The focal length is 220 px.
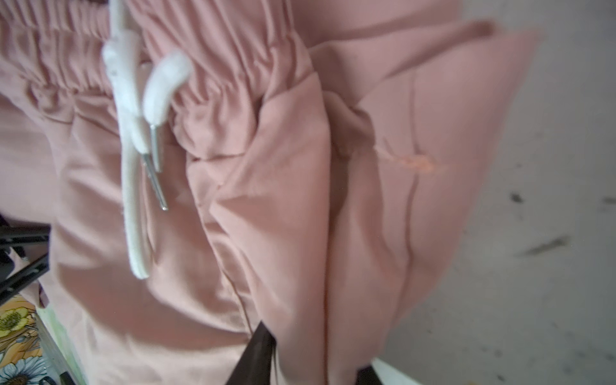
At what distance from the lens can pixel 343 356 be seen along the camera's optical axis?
6.9 cm

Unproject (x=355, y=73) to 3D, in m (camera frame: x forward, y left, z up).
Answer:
(0.060, -0.015, 0.034)

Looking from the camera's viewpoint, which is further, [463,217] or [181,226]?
[181,226]

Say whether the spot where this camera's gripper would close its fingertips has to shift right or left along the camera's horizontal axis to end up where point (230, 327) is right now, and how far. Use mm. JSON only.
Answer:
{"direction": "left", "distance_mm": 36}

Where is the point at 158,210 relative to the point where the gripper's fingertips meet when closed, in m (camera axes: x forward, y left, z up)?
(0.000, 0.062, 0.048)

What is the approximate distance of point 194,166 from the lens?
0.080 m

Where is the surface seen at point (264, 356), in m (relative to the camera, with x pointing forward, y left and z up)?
(0.070, 0.012, -0.046)

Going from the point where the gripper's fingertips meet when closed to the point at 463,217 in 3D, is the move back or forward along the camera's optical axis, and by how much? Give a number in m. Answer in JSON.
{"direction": "back", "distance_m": 0.028}

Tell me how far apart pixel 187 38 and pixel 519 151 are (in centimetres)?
9.5

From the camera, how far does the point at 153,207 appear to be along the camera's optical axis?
9.4cm

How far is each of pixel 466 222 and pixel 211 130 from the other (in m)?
0.083

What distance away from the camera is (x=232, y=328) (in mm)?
111

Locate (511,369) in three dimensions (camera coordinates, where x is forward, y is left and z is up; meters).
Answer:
(0.067, -0.066, -0.048)

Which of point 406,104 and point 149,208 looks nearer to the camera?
point 406,104

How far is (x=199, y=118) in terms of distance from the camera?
0.068 meters

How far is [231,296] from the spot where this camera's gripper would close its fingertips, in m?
0.036

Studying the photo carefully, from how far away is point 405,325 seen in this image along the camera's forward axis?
0.082 m

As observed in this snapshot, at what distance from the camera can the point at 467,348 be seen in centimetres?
7.2

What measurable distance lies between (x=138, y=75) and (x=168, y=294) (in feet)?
0.301

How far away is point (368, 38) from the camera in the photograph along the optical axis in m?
0.057

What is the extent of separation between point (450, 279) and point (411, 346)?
30 millimetres

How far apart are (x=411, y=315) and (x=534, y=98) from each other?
7.1 cm

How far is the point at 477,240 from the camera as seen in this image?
66 mm

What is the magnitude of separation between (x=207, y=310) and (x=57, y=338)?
616 mm
